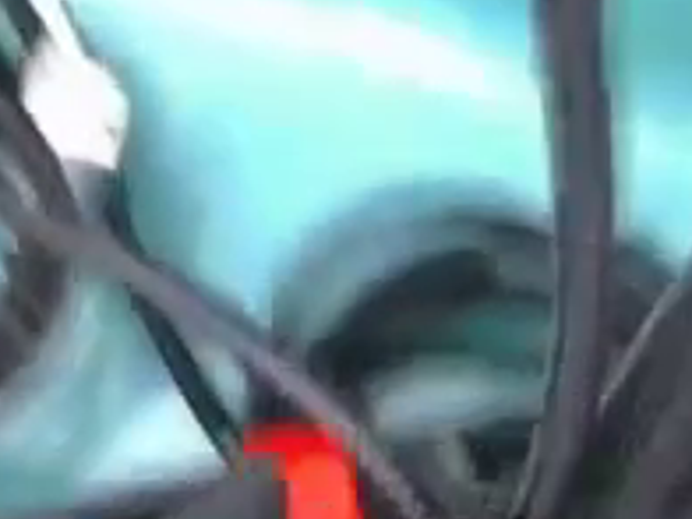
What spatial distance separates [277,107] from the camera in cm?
22.0

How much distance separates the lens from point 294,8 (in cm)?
21.9

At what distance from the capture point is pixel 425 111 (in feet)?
0.713

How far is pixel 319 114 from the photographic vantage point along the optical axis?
0.719 feet

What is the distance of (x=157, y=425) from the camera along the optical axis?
21.2 centimetres

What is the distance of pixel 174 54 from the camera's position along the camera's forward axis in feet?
0.734

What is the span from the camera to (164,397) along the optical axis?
21.3cm
